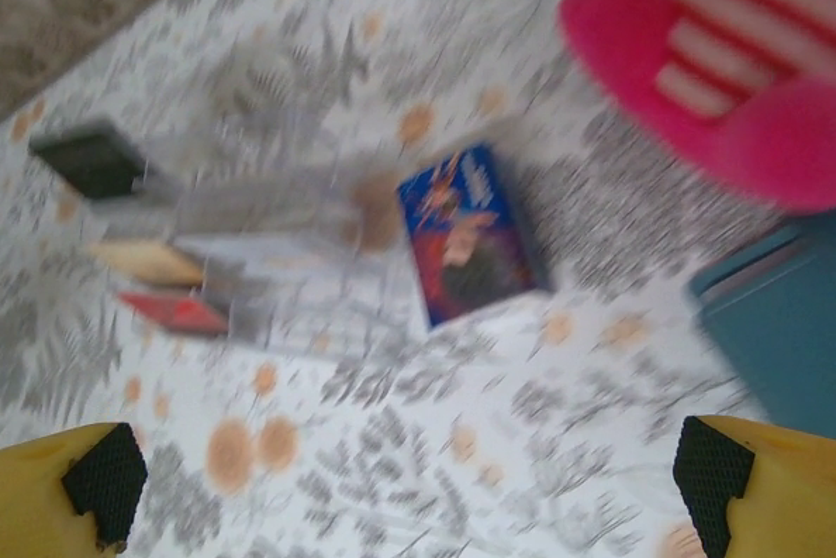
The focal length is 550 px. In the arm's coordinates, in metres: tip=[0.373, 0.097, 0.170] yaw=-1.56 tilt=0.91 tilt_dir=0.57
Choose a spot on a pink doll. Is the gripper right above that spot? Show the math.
Pink doll: pixel (738, 66)
Where the gripper would land: (629, 414)
Gap right in the picture ≈ 0.060 m
Gap up in the picture ≈ 0.104 m
Picture right, in the arm's axes = (cos(yaw), sin(yaw)) = (cos(-1.56), sin(-1.56)) = (0.011, -1.000)
Picture up, in the arm's axes = (-sin(yaw), cos(yaw)) = (1.000, 0.011)
Move = gap right × picture right + gap up × picture up = 0.060 × (0.011, -1.000) + 0.104 × (1.000, 0.011) = (0.105, -0.059) m
New position = tip + move = (0.373, 0.097) + (0.105, -0.059) = (0.478, 0.038) m
Length of the move = √(0.105² + (-0.059)²) = 0.120 m
Lined up (within 0.02 m)? 0.120 ≥ 0.02, so no
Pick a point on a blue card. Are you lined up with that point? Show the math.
Blue card: pixel (472, 236)
Where the gripper would land: (629, 414)
Gap right in the picture ≈ -0.049 m
Gap up in the picture ≈ 0.076 m
Picture right, in the arm's axes = (cos(yaw), sin(yaw)) = (cos(-1.56), sin(-1.56)) = (0.011, -1.000)
Picture up, in the arm's axes = (-sin(yaw), cos(yaw)) = (1.000, 0.011)
Move = gap right × picture right + gap up × picture up = -0.049 × (0.011, -1.000) + 0.076 × (1.000, 0.011) = (0.075, 0.050) m
New position = tip + move = (0.373, 0.097) + (0.075, 0.050) = (0.448, 0.147) m
Length of the move = √(0.075² + 0.050²) = 0.090 m
Lined up (within 0.02 m)? 0.090 ≥ 0.02, so no
